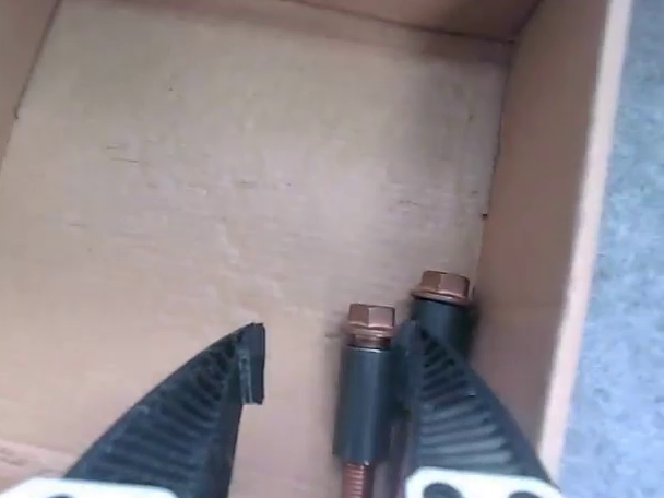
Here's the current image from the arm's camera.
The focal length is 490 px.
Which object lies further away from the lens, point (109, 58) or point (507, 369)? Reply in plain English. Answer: In terms of distance to the camera, between point (109, 58) and point (507, 369) the larger belongs to point (109, 58).
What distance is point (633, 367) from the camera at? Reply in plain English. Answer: Along the camera's viewing axis, point (633, 367) is 172 millimeters out.
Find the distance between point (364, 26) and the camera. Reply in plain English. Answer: Point (364, 26) has a depth from the camera of 187 millimeters.
